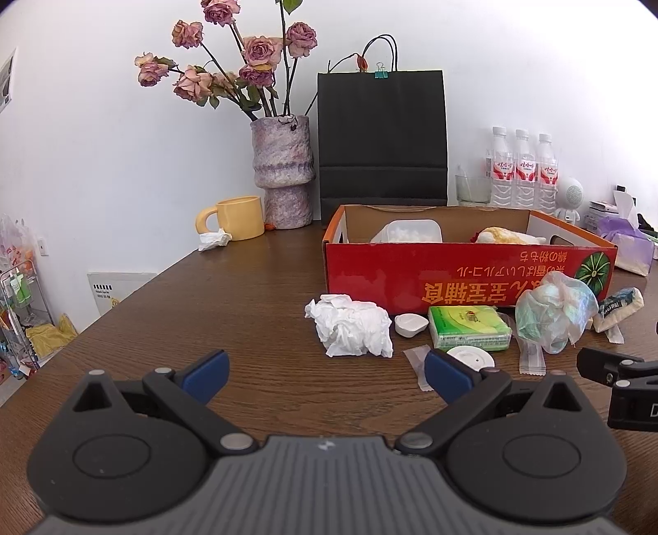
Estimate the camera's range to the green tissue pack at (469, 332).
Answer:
22.4 cm from the camera.
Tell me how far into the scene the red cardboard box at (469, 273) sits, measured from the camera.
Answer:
About 25.4 cm.
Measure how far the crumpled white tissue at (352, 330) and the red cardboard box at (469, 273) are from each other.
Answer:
My estimate is 11.8 cm.
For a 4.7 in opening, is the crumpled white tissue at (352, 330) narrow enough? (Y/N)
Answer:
Y.
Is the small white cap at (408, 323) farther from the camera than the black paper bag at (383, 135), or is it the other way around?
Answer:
Probably the black paper bag.
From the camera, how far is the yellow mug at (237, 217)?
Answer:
Roughly 58.2 cm from the viewpoint.
